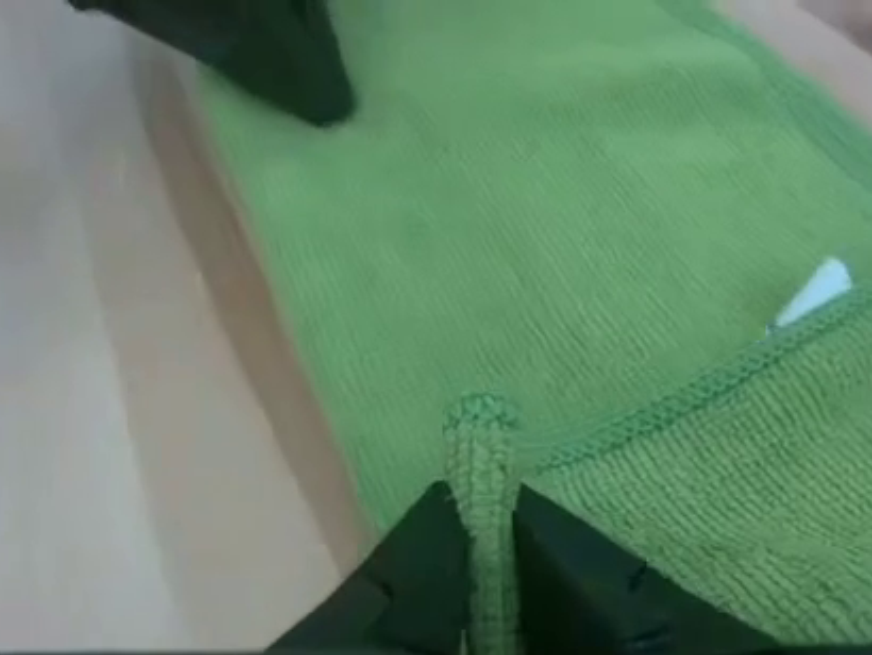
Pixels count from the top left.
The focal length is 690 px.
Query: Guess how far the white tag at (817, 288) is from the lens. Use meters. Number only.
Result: 0.143
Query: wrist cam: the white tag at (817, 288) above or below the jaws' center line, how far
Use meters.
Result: 0.024 up
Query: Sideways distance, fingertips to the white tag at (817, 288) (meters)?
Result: 0.074 to the right
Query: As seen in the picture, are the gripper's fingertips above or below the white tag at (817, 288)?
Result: below
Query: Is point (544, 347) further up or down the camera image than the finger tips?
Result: up
